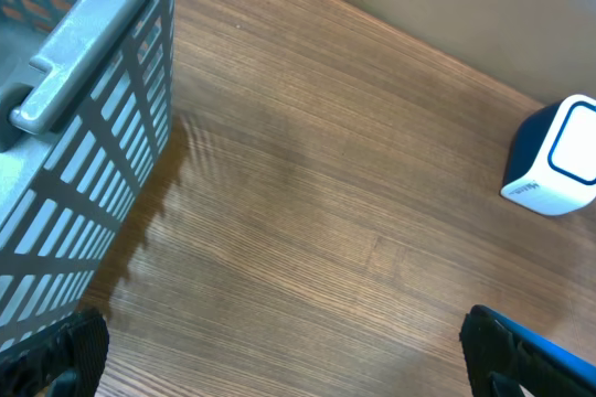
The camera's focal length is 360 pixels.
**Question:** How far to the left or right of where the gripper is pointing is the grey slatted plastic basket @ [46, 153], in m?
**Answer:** left: 0.074

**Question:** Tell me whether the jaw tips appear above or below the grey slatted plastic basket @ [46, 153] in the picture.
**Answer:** below

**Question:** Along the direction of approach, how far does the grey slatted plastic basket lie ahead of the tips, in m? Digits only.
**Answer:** 0.035

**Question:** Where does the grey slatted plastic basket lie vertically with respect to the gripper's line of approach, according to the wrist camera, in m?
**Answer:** up: 0.036

